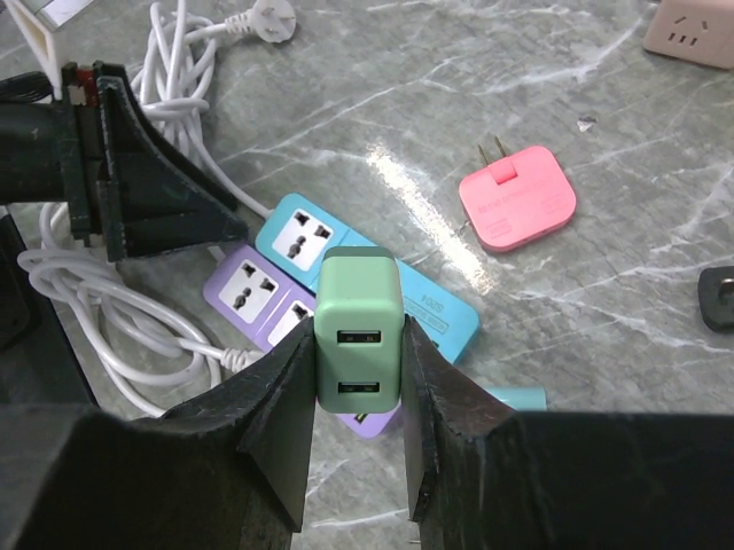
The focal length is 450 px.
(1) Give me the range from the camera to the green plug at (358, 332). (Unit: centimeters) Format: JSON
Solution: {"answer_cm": 12.8}
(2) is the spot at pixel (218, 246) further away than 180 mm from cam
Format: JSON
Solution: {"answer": true}
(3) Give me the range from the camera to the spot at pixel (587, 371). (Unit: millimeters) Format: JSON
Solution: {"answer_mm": 275}
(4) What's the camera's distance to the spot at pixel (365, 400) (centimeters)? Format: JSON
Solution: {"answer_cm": 8.2}
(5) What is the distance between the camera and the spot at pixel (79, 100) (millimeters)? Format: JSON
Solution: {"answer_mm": 231}
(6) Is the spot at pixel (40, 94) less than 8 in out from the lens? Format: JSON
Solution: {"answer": false}
